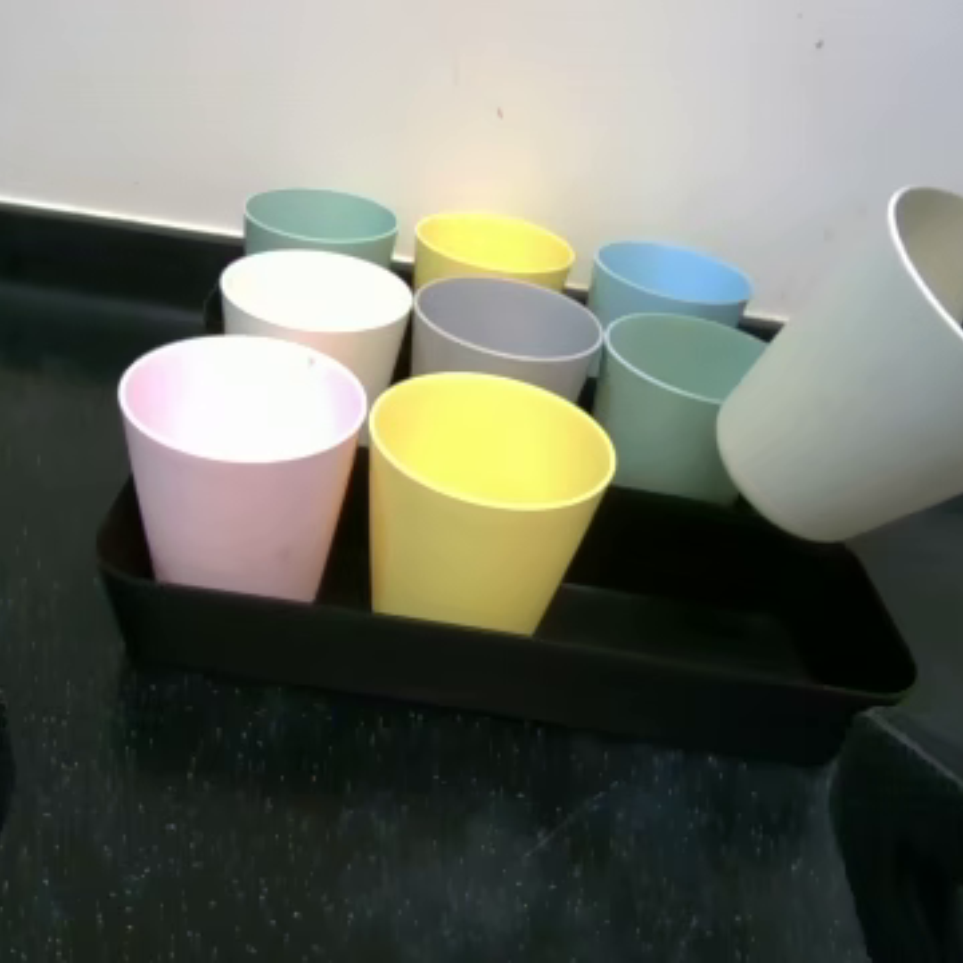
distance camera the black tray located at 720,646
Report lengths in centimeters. It's roughly 33.0 cm from the lens.
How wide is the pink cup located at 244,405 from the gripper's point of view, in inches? About 2.5 in, judging by the image.
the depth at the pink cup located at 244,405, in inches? About 11.7 in from the camera.
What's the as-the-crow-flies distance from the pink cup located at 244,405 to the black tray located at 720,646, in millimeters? 200 mm or so.
